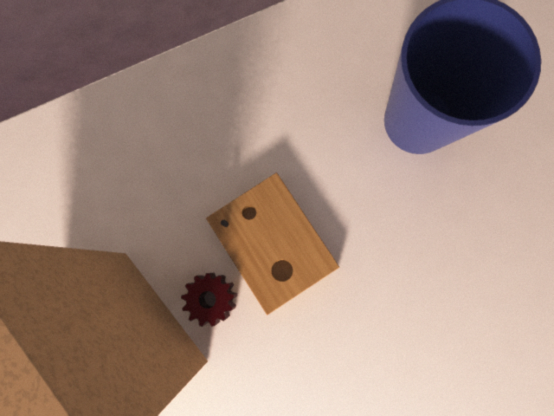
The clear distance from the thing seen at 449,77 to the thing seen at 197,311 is 160mm.
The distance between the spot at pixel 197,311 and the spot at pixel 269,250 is 66mm.
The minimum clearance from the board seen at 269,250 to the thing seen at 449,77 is 87mm.
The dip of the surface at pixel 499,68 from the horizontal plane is 84°.
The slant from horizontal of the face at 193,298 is 0°.
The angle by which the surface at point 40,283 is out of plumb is 0°.
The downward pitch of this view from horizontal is 82°.
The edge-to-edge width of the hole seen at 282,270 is 16mm.
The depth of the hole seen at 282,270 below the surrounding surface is 10mm.
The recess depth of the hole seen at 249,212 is 9mm.
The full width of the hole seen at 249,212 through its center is 11mm.
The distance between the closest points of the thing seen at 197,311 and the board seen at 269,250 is 10mm.
